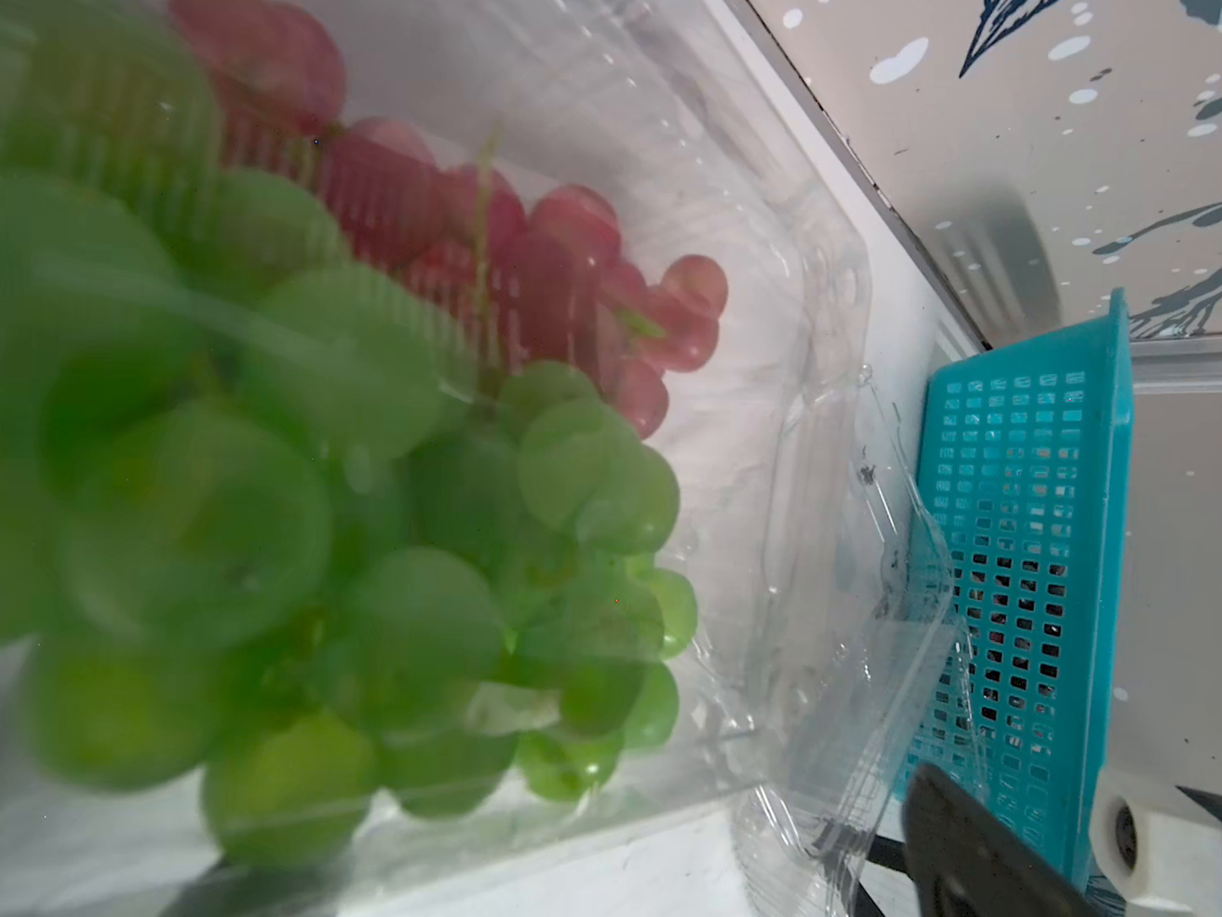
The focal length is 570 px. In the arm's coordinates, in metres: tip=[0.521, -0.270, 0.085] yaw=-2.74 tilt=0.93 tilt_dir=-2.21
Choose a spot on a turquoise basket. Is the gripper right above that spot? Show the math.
Turquoise basket: at (1028, 409)
Where the gripper would land: (416, 679)
Gap right in the picture: about 0.359 m
Gap up in the picture: about 0.068 m
Picture right, in the arm's axes = (cos(yaw), sin(yaw)) = (cos(-2.74), sin(-2.74)) = (-0.920, -0.391)
Picture up, in the arm's axes = (-sin(yaw), cos(yaw)) = (0.391, -0.920)
Move = gap right * picture right + gap up * picture up = 0.359 * (-0.920, -0.391) + 0.068 * (0.391, -0.920) = (-0.304, -0.203) m
Target = tip + move = (0.521, -0.270) + (-0.304, -0.203) = (0.217, -0.473) m
Length of the move = sqrt((-0.304)^2 + (-0.203)^2) = 0.366 m
Lined up (within 0.02 m)? 0.366 >= 0.02, so no
